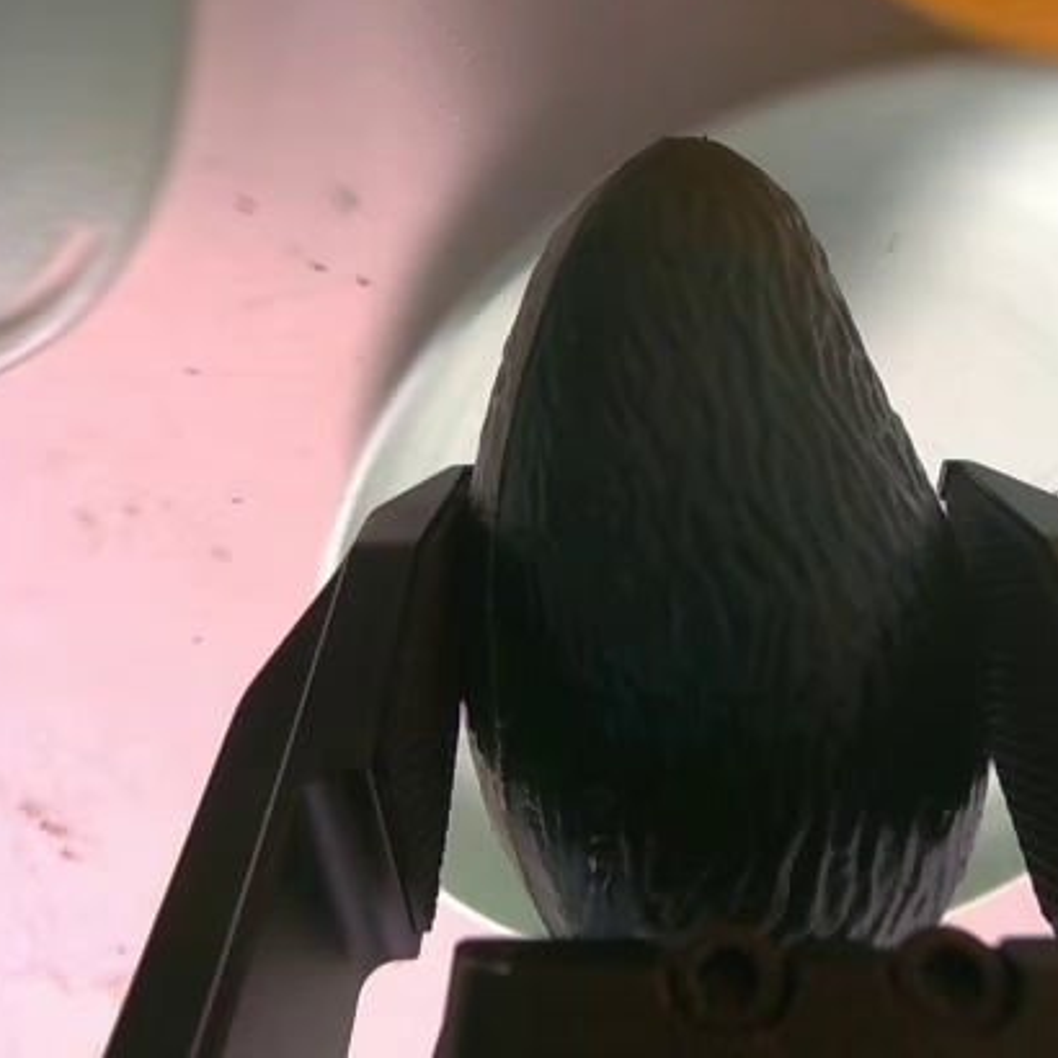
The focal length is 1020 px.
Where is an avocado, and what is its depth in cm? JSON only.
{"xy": [723, 669], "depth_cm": 8.5}
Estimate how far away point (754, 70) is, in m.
0.15
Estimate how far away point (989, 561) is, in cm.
10.2
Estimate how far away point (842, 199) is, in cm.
16.2
